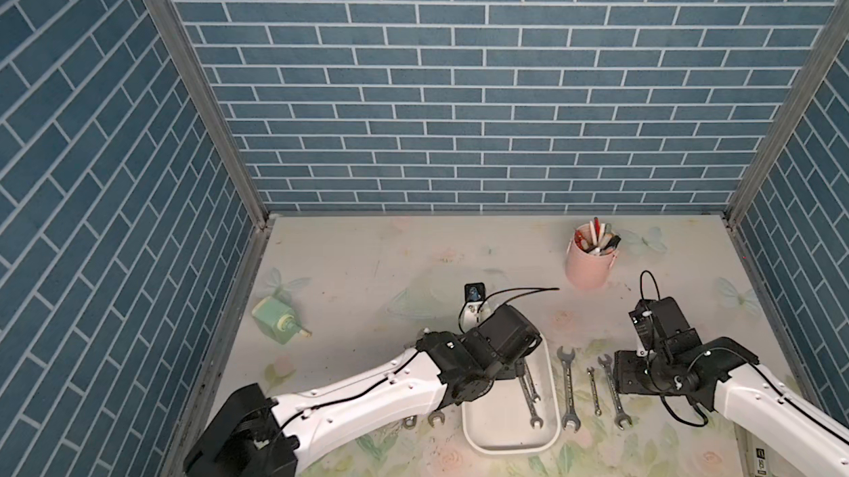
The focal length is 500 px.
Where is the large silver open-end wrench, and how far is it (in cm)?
(572, 415), 90.9 cm
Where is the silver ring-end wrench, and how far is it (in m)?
(535, 421), 0.896 m
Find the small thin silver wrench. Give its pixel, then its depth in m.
(598, 411), 0.912 m
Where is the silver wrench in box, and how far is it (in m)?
(622, 419), 0.906 m
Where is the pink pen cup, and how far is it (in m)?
(592, 256), 1.007 m
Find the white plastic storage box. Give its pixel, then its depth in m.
(497, 421), 0.896 m
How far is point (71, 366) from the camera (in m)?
0.687
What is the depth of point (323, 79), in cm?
98.7
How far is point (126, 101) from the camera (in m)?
0.803
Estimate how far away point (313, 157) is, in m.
1.132
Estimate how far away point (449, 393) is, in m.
0.567
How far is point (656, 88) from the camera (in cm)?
101.1
